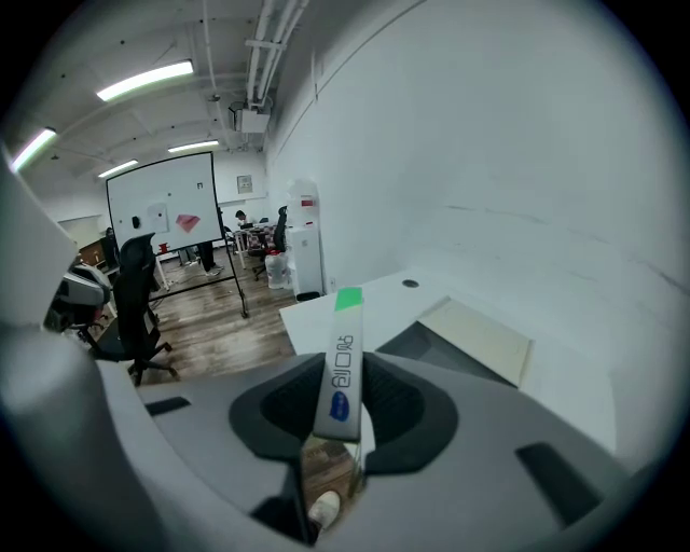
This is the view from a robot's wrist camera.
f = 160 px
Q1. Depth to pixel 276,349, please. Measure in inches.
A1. 46.5 inches

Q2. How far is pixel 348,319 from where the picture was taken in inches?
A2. 4.4 inches

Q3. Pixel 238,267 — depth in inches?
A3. 112.8 inches

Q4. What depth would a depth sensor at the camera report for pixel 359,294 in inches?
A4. 4.8 inches

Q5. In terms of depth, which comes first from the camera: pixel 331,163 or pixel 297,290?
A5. Pixel 331,163

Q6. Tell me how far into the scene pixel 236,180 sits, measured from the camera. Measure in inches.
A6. 147.5 inches

